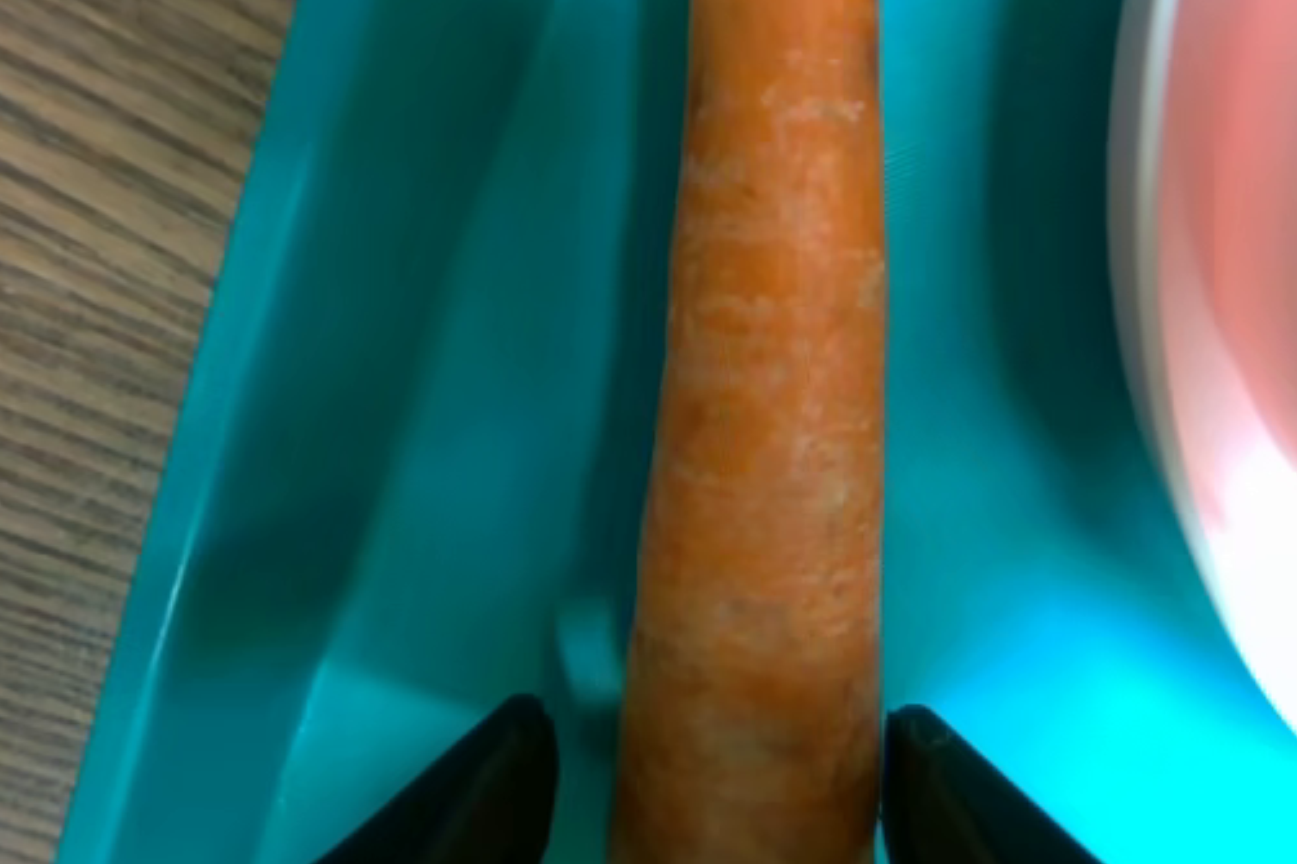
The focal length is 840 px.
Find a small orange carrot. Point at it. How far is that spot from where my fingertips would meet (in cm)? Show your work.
Where the fingertips would meet: at (713, 740), depth ≈ 9.5 cm
Small orange carrot: at (751, 700), depth ≈ 7.8 cm
Ahead = object depth - fingertip depth = 7.8 - 9.5 = -1.7 cm
Right of the fingertips ≈ 0.4 cm
Down from the fingertips ≈ -1.0 cm
Distance = √(ahead² + right² + down²) = √((-1.7)² + 0.4² + (-1.0)²) = 2.0 cm
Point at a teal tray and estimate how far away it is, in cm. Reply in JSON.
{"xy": [400, 493], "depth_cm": 9.2}
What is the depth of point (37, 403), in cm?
8.8
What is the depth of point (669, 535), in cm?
8.0
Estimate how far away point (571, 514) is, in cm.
9.5
